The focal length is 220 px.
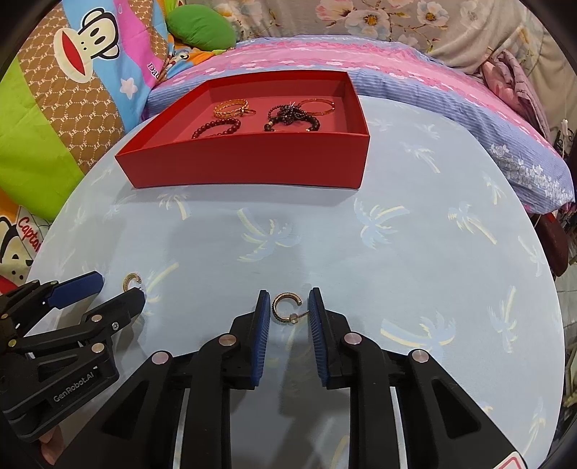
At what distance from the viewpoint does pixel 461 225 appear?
5.72 inches

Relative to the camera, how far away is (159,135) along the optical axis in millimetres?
227

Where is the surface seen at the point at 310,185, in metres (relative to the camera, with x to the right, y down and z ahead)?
(0.017, -0.046, 0.178)

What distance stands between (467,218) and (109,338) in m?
0.274

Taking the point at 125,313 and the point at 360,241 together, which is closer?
the point at 125,313

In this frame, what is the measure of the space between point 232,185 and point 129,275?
4.58 inches

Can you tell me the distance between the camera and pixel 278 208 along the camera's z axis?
16.6cm

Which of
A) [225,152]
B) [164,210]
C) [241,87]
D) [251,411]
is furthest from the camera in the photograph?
[241,87]

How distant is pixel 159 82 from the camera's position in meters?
0.417

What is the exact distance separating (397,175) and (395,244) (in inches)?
3.11

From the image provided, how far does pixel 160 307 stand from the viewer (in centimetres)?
12.8

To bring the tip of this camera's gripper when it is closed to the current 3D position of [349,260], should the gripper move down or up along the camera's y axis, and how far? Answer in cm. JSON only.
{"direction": "up", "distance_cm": 2.5}

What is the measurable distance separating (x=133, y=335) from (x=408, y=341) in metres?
0.175

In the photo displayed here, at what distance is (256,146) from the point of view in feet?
0.493

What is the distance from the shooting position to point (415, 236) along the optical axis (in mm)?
144

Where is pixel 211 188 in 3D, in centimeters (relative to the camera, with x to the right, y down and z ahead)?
(-7.0, -4.8, 18.7)

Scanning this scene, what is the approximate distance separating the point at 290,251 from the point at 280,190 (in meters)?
0.059

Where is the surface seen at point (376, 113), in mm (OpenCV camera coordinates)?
(123, -183, 262)

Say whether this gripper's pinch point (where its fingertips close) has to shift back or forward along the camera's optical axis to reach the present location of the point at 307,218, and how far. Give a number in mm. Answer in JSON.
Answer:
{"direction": "forward", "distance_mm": 30}

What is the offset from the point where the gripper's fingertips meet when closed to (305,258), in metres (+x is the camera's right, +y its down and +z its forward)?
(0.009, -0.027, 0.012)

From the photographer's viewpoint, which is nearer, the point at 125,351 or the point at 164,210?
the point at 125,351

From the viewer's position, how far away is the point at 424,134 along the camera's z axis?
0.754 feet

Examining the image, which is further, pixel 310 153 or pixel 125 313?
pixel 310 153

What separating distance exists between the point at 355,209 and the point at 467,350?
0.129 m

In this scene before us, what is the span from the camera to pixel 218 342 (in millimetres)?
75

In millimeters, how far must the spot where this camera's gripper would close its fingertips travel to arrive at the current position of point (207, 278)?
57

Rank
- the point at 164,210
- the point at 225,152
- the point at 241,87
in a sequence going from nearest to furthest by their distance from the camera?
the point at 225,152 < the point at 164,210 < the point at 241,87
